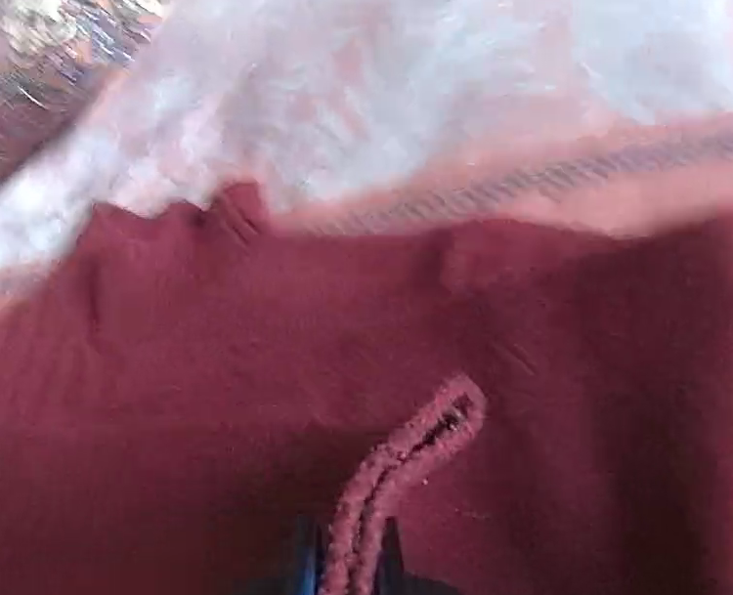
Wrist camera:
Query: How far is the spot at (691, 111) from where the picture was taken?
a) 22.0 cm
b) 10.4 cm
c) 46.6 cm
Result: a)
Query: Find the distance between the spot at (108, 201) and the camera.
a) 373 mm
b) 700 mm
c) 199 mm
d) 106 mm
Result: a)
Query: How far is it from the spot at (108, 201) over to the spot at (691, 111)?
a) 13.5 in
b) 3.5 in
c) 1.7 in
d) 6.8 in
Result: a)
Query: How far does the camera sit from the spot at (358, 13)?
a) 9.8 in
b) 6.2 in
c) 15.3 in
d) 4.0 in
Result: c)
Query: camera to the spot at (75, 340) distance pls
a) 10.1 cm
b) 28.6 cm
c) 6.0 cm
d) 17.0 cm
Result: b)
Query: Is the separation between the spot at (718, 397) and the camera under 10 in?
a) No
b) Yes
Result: b)
